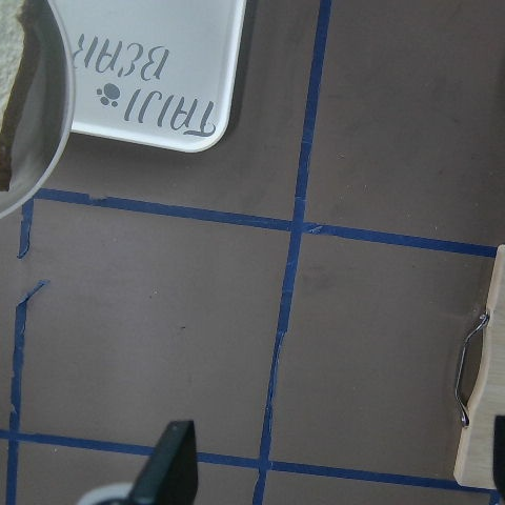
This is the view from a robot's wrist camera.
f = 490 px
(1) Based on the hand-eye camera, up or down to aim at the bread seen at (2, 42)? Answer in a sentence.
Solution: Per the wrist feed, pointing the jaws at the bread seen at (2, 42) needs a move up.
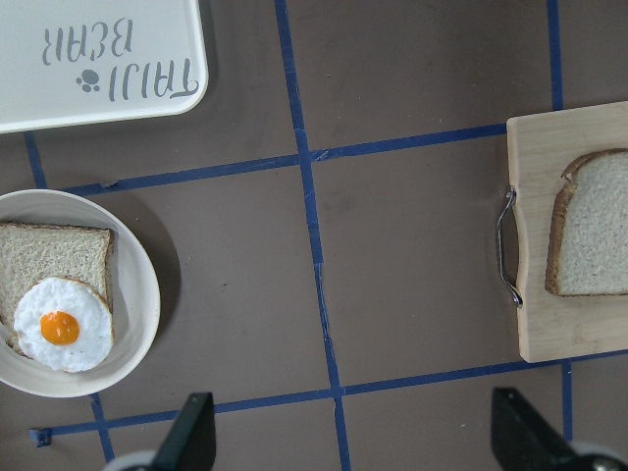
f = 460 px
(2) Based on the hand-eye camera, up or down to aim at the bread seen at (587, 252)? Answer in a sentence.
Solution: Per the wrist feed, pointing the jaws at the bread seen at (587, 252) needs a move up.
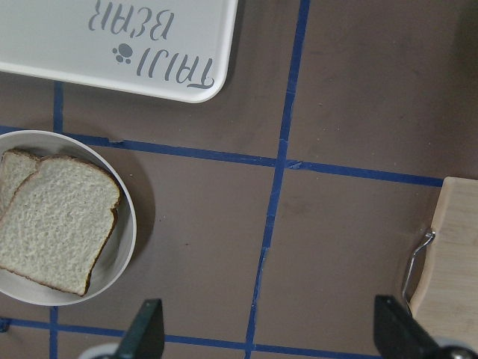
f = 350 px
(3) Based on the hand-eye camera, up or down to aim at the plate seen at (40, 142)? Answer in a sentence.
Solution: Per the wrist feed, pointing the jaws at the plate seen at (40, 142) needs a move up.
